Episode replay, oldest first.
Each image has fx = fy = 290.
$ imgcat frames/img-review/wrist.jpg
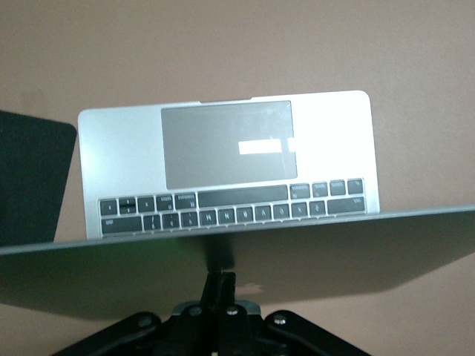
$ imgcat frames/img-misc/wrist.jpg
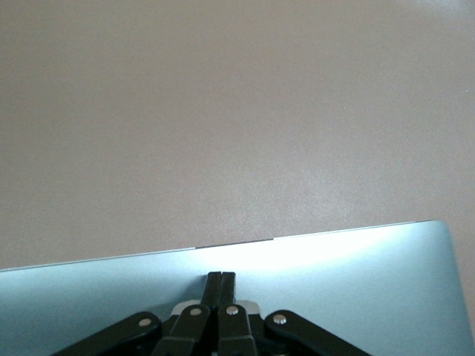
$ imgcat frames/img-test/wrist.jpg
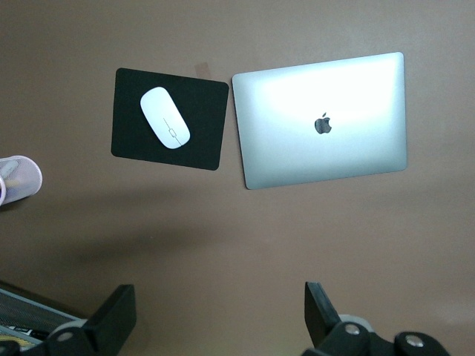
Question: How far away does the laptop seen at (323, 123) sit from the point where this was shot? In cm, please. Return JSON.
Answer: {"result_cm": 52.2}

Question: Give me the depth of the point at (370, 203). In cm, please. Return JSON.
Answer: {"result_cm": 55.4}

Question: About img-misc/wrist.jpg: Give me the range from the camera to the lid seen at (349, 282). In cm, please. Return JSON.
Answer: {"result_cm": 20.5}

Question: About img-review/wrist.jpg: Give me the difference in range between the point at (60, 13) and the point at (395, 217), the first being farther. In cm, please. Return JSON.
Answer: {"result_cm": 17.4}

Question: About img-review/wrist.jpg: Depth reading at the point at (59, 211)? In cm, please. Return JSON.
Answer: {"result_cm": 29.4}

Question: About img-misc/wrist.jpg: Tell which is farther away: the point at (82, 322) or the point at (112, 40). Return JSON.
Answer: {"result": "point at (112, 40)"}

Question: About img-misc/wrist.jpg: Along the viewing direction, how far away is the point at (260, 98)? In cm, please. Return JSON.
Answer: {"result_cm": 23.6}

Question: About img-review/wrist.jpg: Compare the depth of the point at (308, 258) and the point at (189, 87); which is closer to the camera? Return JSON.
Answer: {"result": "point at (308, 258)"}

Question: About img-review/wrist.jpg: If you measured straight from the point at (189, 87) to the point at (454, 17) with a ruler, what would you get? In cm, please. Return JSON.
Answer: {"result_cm": 30.2}

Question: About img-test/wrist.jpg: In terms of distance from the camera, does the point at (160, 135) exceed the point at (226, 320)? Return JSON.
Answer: {"result": false}

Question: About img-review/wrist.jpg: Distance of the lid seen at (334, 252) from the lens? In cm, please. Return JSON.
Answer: {"result_cm": 18.0}

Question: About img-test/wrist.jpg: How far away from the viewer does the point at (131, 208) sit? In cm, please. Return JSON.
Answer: {"result_cm": 56.4}

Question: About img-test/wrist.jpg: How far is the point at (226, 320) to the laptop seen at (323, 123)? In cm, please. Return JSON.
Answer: {"result_cm": 44.6}

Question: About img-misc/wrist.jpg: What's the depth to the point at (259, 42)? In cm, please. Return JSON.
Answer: {"result_cm": 25.0}

